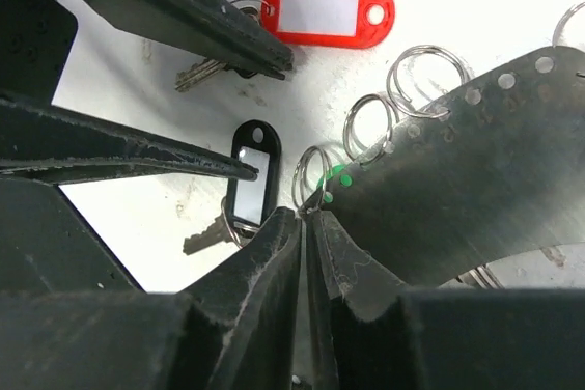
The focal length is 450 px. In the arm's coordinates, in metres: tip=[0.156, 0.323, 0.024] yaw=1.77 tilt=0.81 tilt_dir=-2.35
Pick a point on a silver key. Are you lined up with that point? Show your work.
Silver key: at (215, 234)
Spot straight below the gripper: (329, 200)
Offset right in the picture: about -0.057 m
Offset up in the picture: about -0.025 m
Picture right, in the arm's axes = (cos(yaw), sin(yaw)) = (cos(1.77), sin(1.77)) = (-0.198, 0.980)
Picture up, in the arm's axes = (-sin(yaw), cos(yaw)) = (-0.980, -0.198)
Move = offset right * picture right + offset up * picture up = -0.057 * (-0.198, 0.980) + (-0.025) * (-0.980, -0.198) = (0.036, -0.051) m
Goal = tip + move = (0.156, 0.323) + (0.036, -0.051) = (0.192, 0.272) m
Length of the move = sqrt(0.036^2 + (-0.051)^2) = 0.062 m
Lined up (within 0.02 m)? 0.062 >= 0.02, so no
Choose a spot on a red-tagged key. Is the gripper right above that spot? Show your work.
Red-tagged key: at (331, 11)
Spot straight below the gripper: (329, 200)
Offset right in the picture: about -0.001 m
Offset up in the picture: about 0.066 m
Picture right, in the arm's axes = (cos(yaw), sin(yaw)) = (cos(1.77), sin(1.77)) = (-0.198, 0.980)
Picture up, in the arm's axes = (-sin(yaw), cos(yaw)) = (-0.980, -0.198)
Move = offset right * picture right + offset up * picture up = -0.001 * (-0.198, 0.980) + 0.066 * (-0.980, -0.198) = (-0.064, -0.014) m
Goal = tip + move = (0.156, 0.323) + (-0.064, -0.014) = (0.092, 0.309) m
Length of the move = sqrt((-0.064)^2 + (-0.014)^2) = 0.066 m
Lined up (within 0.02 m)? 0.066 >= 0.02, so no
